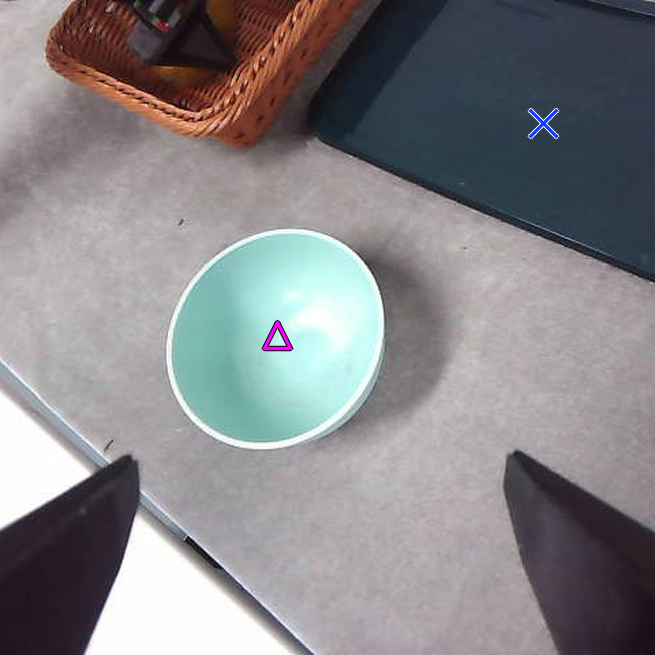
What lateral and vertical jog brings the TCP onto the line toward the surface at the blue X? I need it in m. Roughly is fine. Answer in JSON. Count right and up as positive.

{"right_m": 0.13, "up_m": 0.05}

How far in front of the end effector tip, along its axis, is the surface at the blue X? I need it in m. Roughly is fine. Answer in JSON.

{"answer_m": 0.29}

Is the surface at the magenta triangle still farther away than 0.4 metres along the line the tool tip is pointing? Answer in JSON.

{"answer": false}

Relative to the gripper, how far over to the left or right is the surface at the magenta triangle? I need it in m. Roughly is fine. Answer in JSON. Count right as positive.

{"right_m": -0.03}

